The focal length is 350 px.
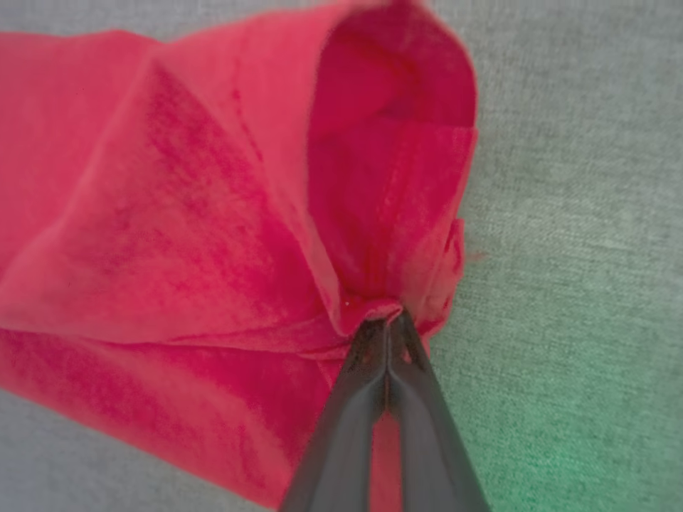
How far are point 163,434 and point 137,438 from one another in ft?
0.039

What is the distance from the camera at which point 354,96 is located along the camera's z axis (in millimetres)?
89

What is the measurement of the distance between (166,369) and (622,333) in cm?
13.1

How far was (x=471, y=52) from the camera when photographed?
0.091 m

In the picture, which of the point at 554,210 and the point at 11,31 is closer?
the point at 554,210

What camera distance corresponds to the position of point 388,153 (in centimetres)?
9.1

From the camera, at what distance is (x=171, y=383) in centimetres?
11.5

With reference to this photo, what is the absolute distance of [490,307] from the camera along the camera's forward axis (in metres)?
0.089

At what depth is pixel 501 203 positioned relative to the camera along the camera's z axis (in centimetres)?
8.8

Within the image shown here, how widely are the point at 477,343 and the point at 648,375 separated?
42 mm

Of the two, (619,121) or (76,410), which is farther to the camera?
(76,410)

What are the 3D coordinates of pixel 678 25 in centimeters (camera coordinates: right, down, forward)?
(8.6, -6.0, 7.6)

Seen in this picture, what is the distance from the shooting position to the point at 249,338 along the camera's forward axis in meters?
0.104

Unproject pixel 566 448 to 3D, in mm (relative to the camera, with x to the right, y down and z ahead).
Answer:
(58, 50, 82)

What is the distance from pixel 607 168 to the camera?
0.263ft

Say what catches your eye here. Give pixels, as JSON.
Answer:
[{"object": "garment", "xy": [141, 214]}]
